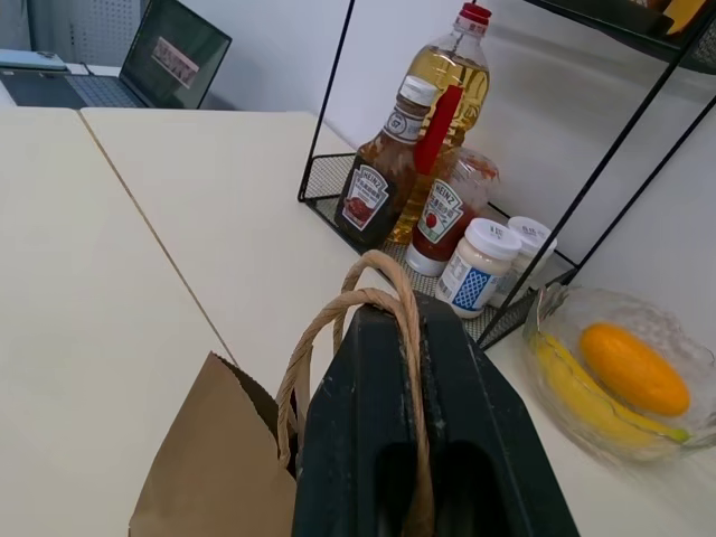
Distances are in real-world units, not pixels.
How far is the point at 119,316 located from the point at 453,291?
315mm

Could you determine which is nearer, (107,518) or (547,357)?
(107,518)

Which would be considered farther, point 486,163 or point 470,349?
point 486,163

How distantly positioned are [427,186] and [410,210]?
39 millimetres

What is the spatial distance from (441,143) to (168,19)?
36.03 inches

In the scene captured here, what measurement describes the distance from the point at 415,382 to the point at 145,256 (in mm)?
403

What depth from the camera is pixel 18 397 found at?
0.911 feet

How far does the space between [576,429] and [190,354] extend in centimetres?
34.5

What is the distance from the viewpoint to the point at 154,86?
1043 mm

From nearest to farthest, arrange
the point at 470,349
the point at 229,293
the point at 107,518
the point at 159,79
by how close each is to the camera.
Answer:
the point at 470,349, the point at 107,518, the point at 229,293, the point at 159,79

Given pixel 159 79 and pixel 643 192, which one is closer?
pixel 643 192

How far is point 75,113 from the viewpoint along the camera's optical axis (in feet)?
1.88

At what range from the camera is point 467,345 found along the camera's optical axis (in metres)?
0.07

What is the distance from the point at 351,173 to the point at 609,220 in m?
0.30

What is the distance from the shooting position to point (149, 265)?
40.4 centimetres

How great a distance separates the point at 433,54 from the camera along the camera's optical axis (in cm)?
46.7

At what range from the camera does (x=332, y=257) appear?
504mm

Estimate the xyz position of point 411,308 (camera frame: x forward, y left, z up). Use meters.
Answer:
(0.074, -0.010, -0.007)

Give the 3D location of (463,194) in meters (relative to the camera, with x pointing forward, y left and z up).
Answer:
(0.458, -0.115, 0.078)

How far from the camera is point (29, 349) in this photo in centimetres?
30.5

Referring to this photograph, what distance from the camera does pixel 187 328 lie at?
1.189 feet

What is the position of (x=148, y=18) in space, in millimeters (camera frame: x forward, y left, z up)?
(1095, 513, 630)

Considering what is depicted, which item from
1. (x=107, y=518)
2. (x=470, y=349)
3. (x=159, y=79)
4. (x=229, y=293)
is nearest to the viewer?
(x=470, y=349)
